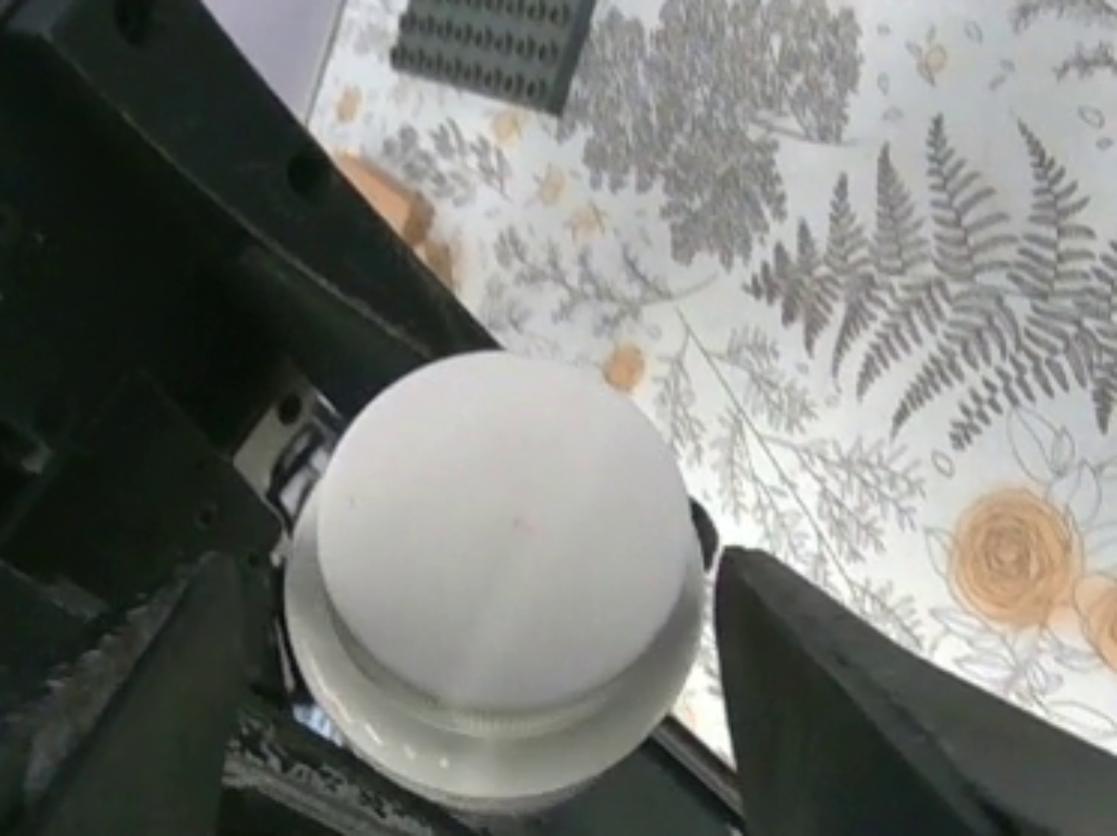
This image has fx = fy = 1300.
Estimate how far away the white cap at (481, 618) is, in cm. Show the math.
True span ≈ 4.9 cm
Edges: (401, 779), (599, 383)
Span in the image = √((599 - 401)² + (779 - 383)²) = 443 px
Depth = focal length · true span / span in the image = 1300 · 4.9 / 443 = 14.4 cm
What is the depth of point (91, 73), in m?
0.172
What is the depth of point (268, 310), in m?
0.208
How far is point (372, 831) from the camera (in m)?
0.172
